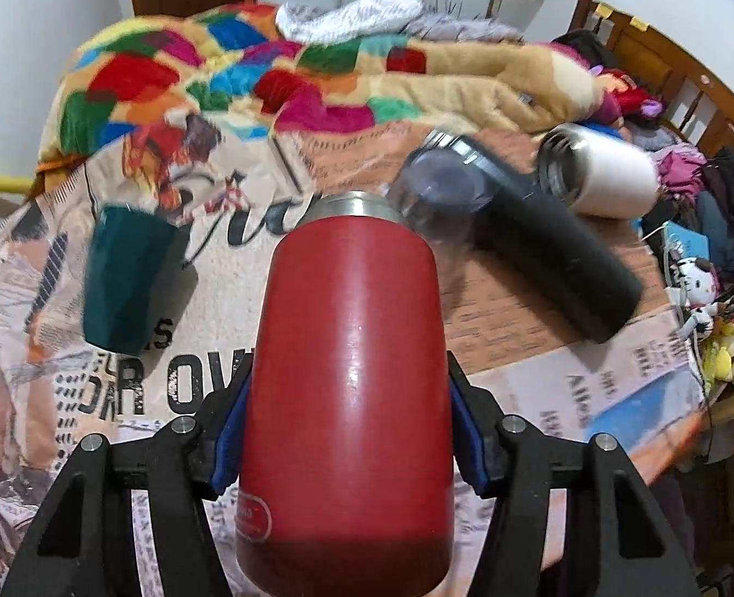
The depth of the point at (154, 406) is 183 mm.
The depth of the point at (216, 487) is 63 mm.
The depth of the point at (335, 315) is 85 mm.
